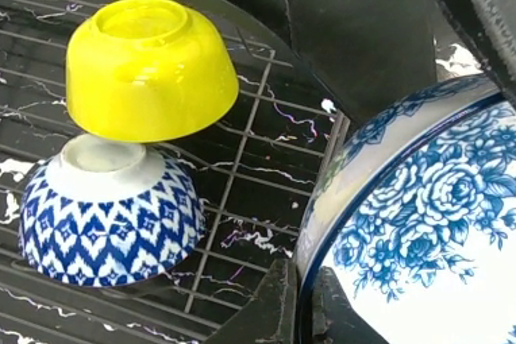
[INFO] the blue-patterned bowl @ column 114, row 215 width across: 11 cm.
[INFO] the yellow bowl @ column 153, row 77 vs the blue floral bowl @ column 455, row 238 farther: The yellow bowl.
